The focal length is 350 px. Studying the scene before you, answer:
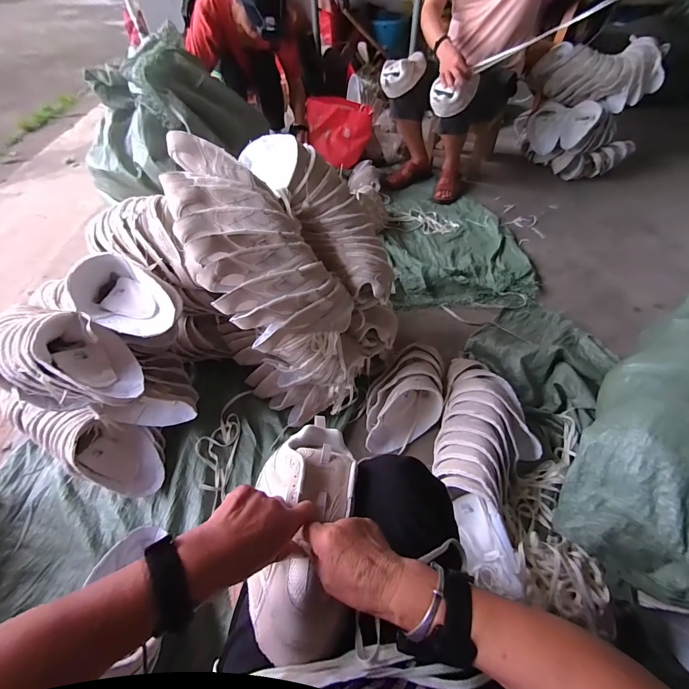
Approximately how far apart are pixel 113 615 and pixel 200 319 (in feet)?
2.727

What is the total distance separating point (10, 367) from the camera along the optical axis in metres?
0.676

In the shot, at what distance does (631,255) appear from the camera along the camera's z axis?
1609 millimetres

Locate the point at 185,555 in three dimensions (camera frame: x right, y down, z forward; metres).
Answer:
(-0.135, 0.178, 0.296)

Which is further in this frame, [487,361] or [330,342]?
[487,361]

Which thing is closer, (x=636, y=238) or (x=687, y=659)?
(x=687, y=659)

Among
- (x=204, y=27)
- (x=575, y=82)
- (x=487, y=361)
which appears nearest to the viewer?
(x=487, y=361)

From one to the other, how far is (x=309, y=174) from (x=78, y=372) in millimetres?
610

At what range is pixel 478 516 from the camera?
2.450ft

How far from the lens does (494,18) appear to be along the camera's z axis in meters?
1.357

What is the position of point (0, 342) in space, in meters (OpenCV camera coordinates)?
(-0.664, -0.005, 0.682)

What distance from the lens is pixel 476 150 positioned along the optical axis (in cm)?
173.1

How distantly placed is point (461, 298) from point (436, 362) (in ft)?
1.347

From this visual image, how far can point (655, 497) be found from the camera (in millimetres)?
576

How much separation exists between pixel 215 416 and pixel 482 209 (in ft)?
4.804

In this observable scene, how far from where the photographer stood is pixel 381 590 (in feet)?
1.043

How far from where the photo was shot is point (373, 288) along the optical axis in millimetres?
758

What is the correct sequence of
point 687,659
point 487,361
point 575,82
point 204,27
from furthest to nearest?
point 575,82
point 204,27
point 487,361
point 687,659

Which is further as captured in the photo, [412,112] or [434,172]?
[434,172]

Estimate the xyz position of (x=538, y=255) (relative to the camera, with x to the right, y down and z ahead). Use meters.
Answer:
(0.829, -0.382, 1.494)

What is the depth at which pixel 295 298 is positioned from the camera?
2.191ft

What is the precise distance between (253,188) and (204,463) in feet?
2.162

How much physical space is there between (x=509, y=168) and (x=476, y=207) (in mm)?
589
